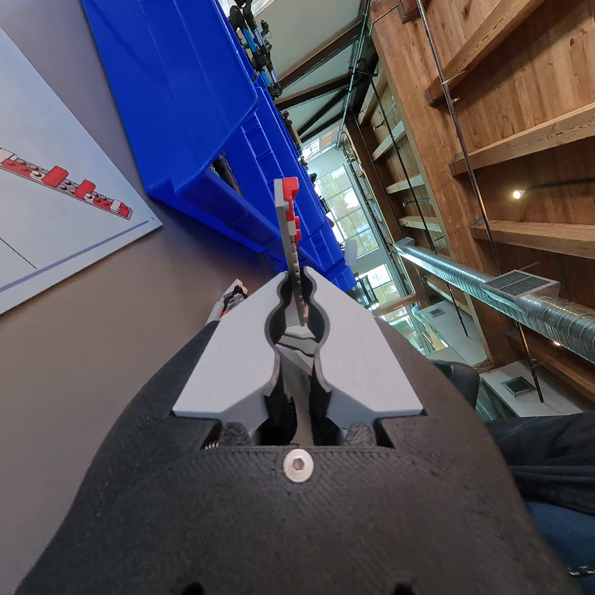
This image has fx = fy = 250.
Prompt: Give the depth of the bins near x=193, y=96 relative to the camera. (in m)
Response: ~0.165 meters

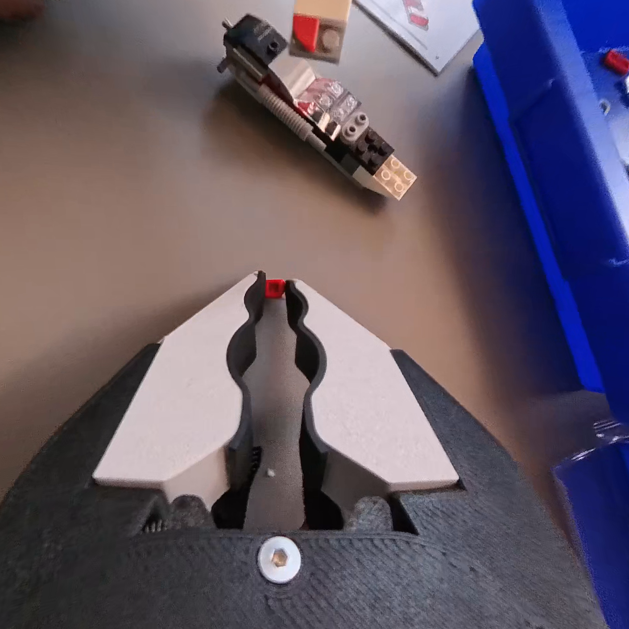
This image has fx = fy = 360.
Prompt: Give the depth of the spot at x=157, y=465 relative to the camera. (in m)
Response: ~0.064 meters

